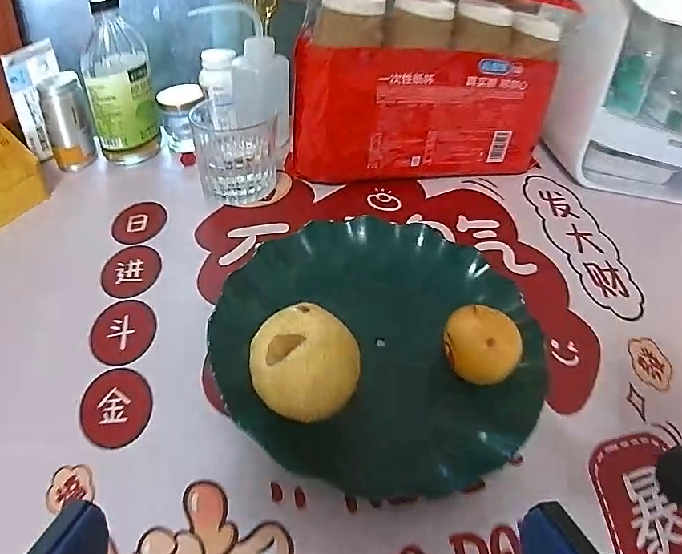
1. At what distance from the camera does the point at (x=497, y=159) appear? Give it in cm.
Its depth is about 52.3 centimetres.
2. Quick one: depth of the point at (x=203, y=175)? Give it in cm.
Looks like 45.4 centimetres.
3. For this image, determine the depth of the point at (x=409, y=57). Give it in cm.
Around 40.6 centimetres.
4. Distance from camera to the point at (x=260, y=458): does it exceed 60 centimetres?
No
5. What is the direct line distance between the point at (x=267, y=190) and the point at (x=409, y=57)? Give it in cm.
I'd say 18.7 centimetres.
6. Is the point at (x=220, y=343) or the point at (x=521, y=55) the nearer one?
That's the point at (x=220, y=343).
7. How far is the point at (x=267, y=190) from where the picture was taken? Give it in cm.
The point at (x=267, y=190) sits about 47.8 centimetres away.
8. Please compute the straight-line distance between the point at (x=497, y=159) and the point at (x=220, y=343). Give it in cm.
Just about 37.0 centimetres.
